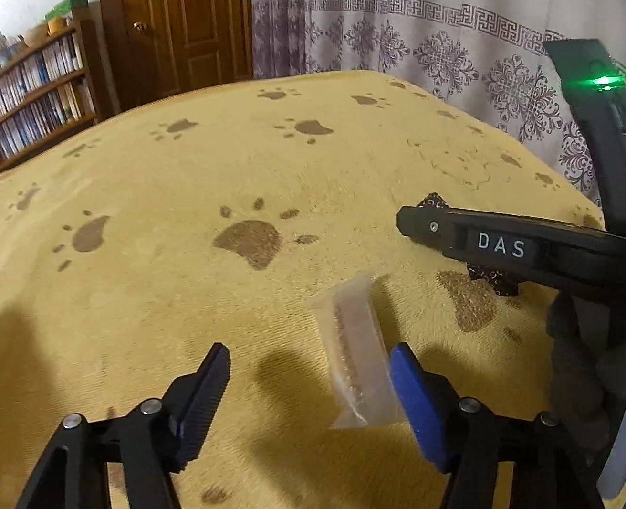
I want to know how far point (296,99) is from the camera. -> 15 inches
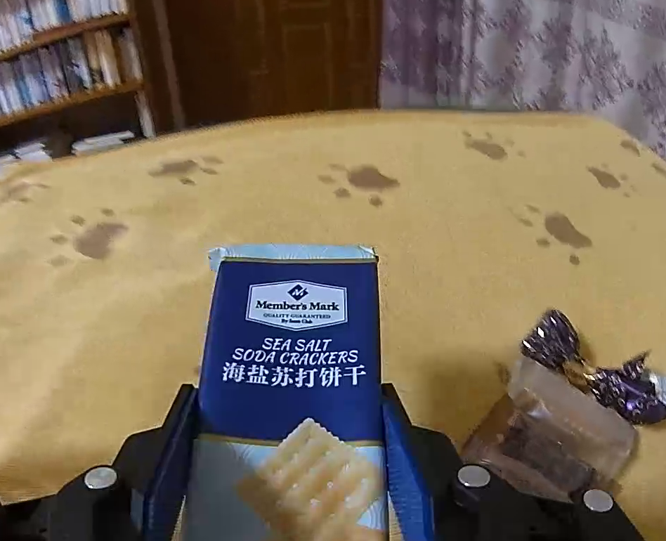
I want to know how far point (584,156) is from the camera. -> 17 inches
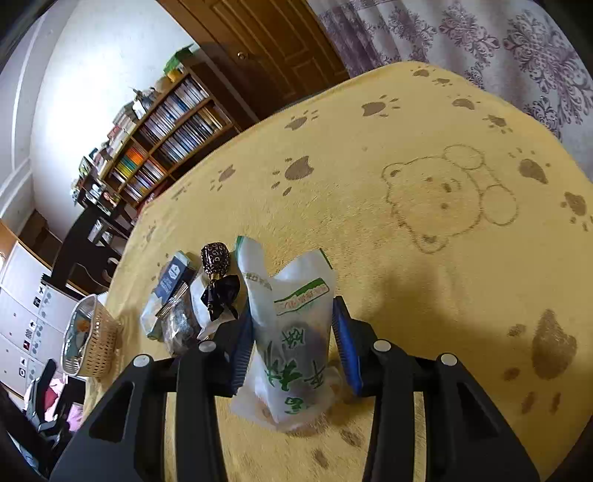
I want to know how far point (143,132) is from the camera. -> 57 inches
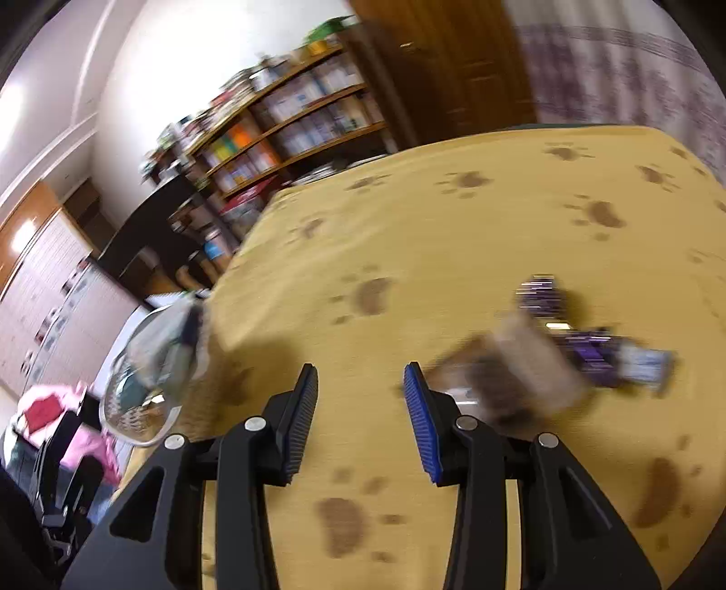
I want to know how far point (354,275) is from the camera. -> 11 inches
